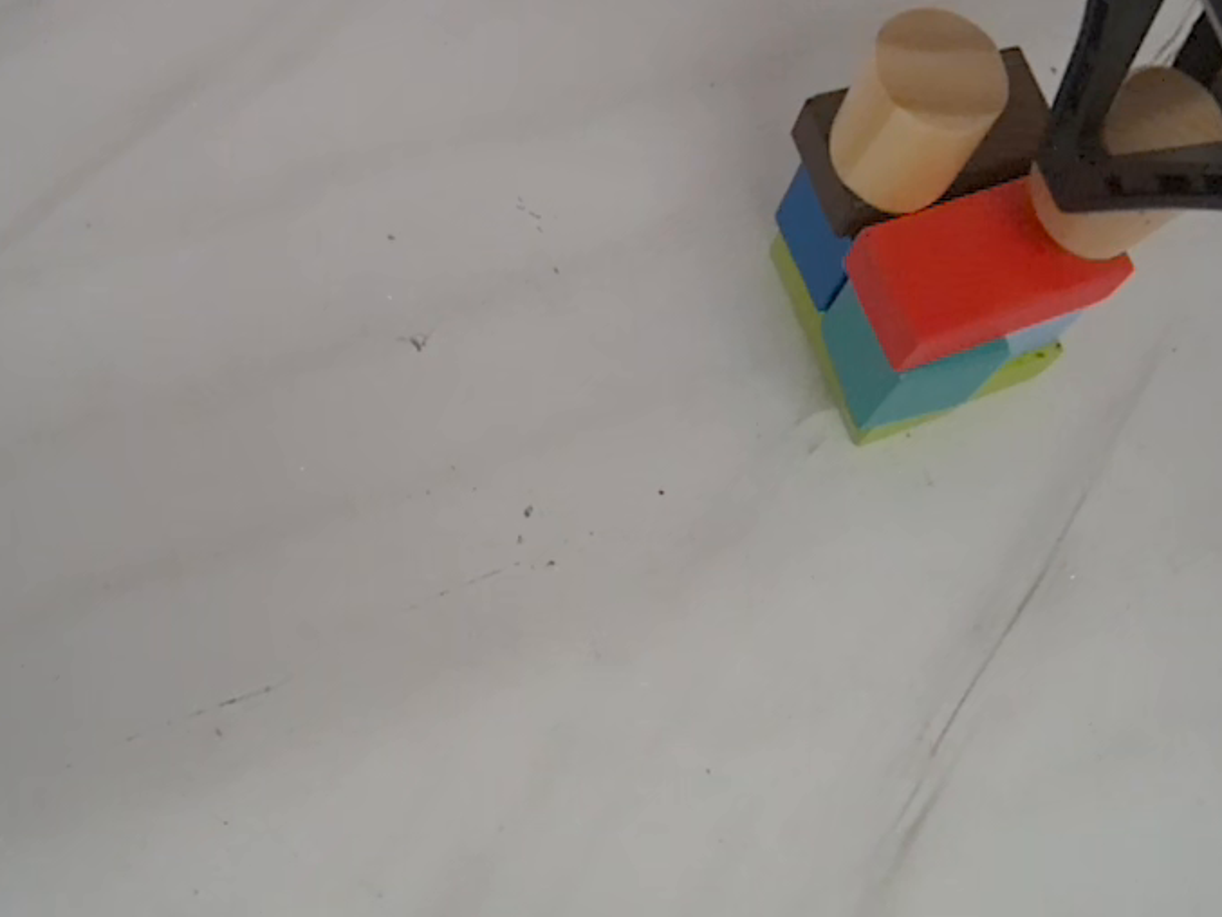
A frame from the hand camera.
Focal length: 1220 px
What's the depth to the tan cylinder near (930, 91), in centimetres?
about 25.9cm

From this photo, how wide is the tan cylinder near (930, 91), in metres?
about 0.029m

